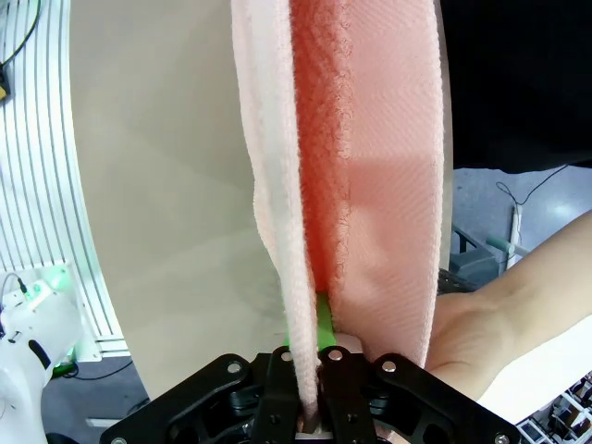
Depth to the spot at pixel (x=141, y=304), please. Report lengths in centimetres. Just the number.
48.5
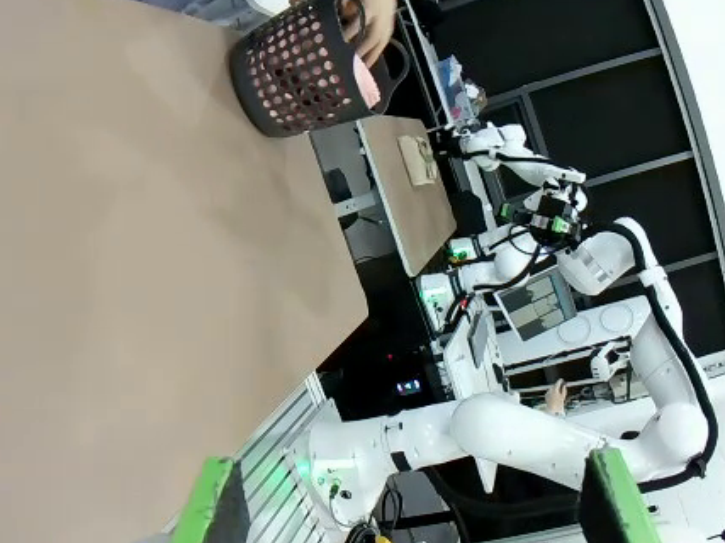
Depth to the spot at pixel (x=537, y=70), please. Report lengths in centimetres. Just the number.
401.2
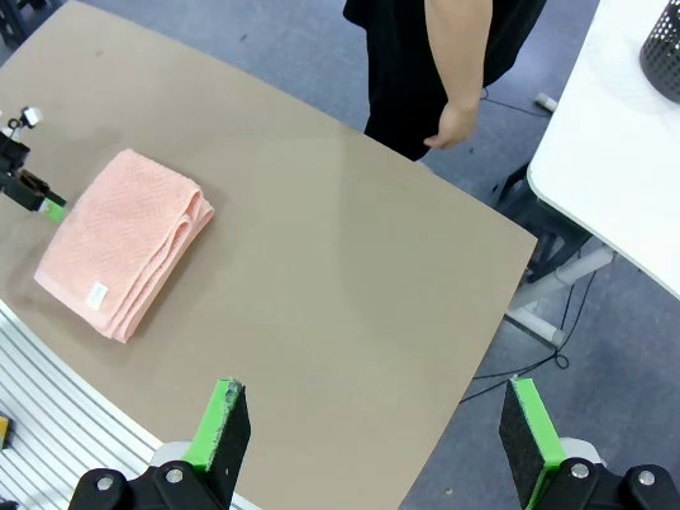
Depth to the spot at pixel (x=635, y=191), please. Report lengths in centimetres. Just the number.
79.6
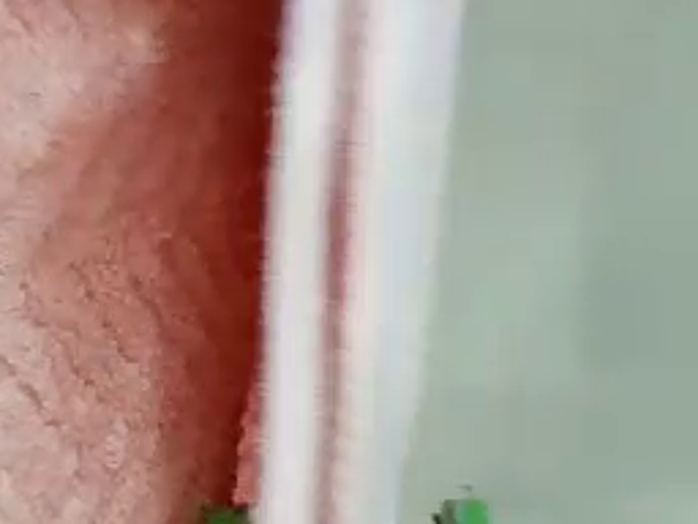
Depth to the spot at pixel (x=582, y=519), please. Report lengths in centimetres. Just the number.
50.9
